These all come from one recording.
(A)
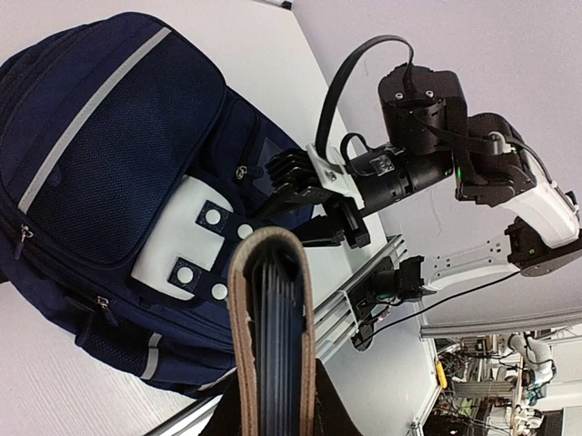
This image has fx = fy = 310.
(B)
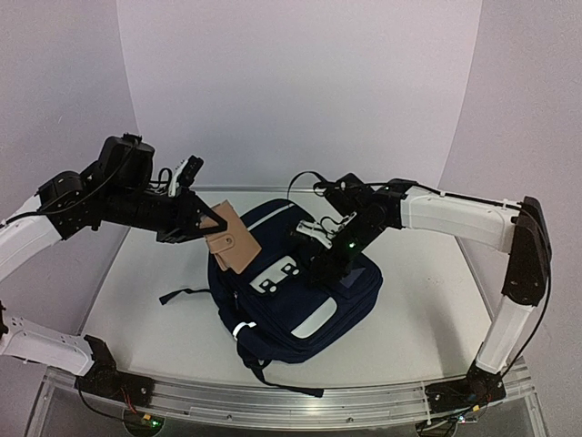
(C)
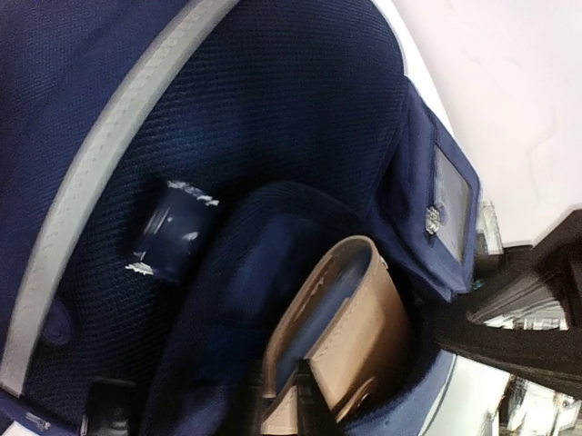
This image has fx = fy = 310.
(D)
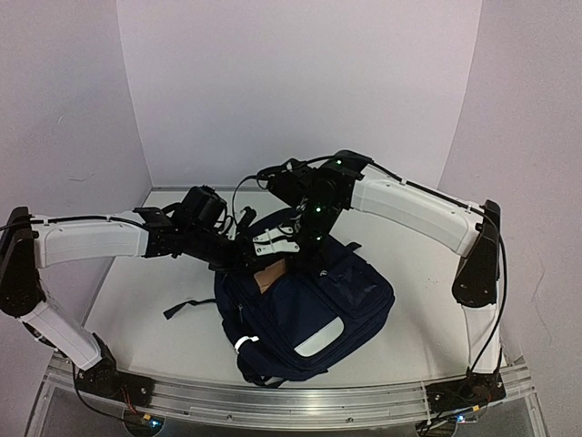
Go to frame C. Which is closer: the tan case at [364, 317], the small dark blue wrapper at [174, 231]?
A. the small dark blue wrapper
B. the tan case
A.

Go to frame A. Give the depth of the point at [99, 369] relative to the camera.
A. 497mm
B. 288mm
B.

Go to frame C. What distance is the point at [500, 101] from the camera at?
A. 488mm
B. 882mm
A.

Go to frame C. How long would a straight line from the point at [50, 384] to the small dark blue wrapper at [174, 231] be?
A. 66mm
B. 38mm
A.

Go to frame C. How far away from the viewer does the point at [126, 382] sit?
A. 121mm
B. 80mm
B.

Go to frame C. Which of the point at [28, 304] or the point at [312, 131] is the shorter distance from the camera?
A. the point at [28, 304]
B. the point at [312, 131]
A.

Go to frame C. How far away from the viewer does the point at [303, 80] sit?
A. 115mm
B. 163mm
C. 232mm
A.

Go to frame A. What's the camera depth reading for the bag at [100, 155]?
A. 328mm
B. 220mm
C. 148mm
B.

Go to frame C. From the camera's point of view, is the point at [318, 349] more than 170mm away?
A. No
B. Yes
A.

